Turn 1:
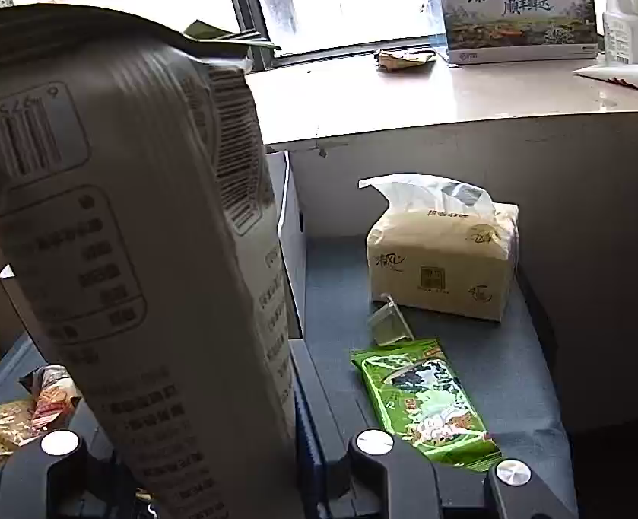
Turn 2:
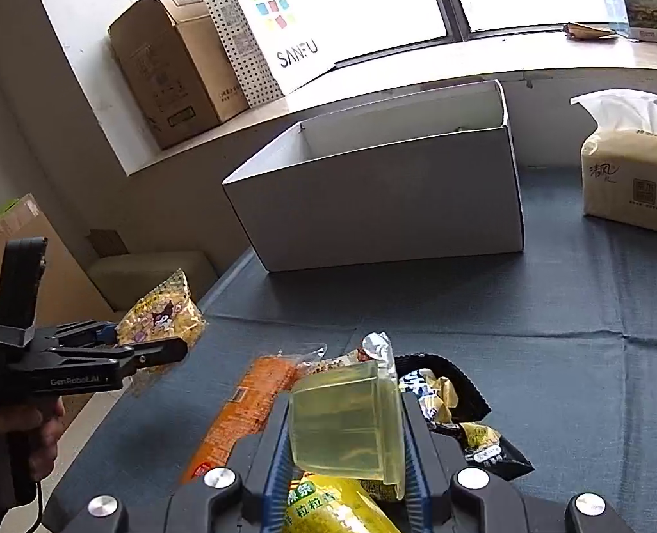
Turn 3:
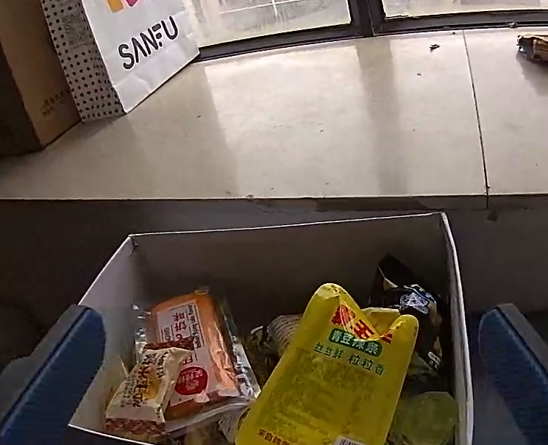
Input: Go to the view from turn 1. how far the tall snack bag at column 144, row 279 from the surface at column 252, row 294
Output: 0.8 inches
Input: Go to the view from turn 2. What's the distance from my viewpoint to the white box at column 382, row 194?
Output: 13.7 inches
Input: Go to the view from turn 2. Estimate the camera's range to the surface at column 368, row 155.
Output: 13.0 inches
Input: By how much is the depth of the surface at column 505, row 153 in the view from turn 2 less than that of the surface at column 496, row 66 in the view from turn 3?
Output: 9.8 inches
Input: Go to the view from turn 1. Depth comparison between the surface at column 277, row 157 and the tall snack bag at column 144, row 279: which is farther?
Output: The surface at column 277, row 157
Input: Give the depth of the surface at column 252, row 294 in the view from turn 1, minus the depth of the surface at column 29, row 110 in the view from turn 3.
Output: -23.2 inches
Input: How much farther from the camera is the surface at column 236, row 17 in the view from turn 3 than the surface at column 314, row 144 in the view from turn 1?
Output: 14.3 inches
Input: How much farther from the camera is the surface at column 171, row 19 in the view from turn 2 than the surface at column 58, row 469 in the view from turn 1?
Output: 25.8 inches
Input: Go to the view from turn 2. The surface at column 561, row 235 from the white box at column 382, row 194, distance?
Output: 6.9 inches
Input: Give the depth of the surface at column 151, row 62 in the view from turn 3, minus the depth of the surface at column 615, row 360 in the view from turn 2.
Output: 23.3 inches
